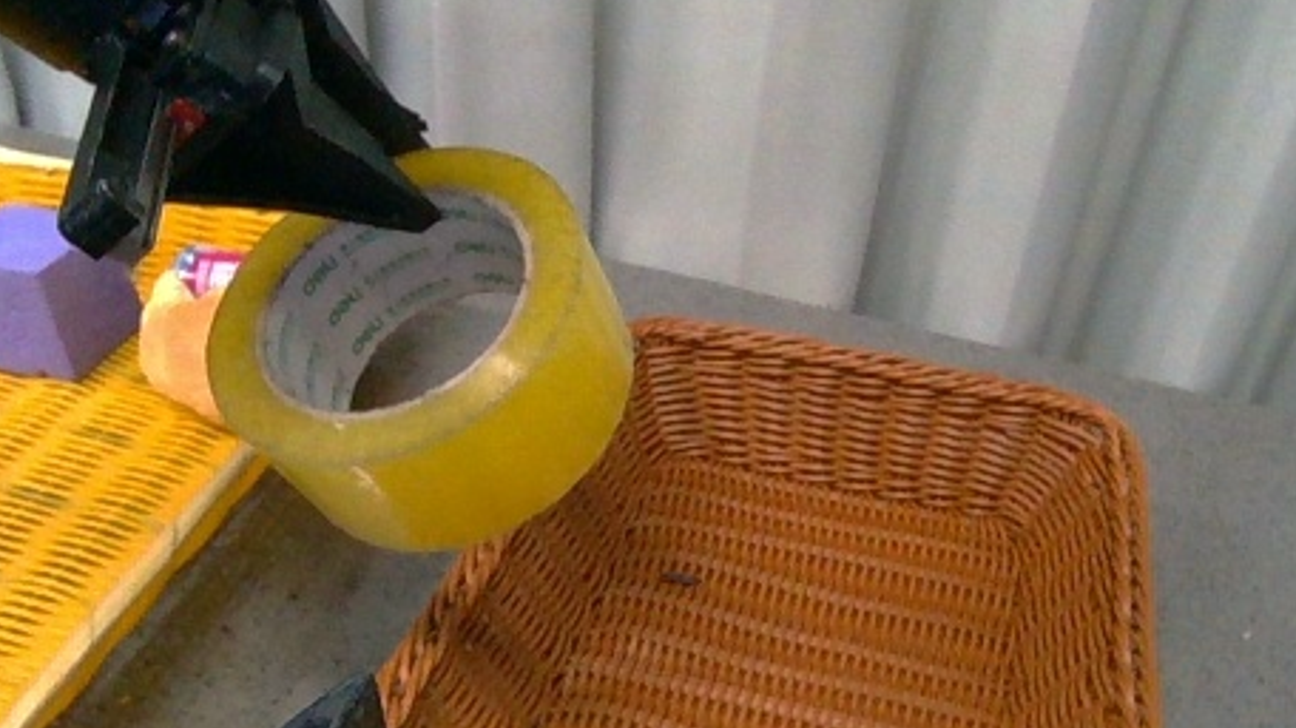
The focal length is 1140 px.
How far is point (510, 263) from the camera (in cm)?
34.6
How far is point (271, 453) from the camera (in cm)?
28.9
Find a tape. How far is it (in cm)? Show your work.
Location: (450, 464)
Edges: (257, 446), (601, 269)
Apparent span = √((601 - 257)² + (446 - 269)²) = 387 px
Actual span ≈ 10.0 cm
Distance = focal length × actual span / apparent span = 1140 × 10.0 / 387 = 29.5 cm
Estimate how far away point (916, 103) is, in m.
0.631
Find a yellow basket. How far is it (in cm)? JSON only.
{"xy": [15, 518], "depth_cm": 46.6}
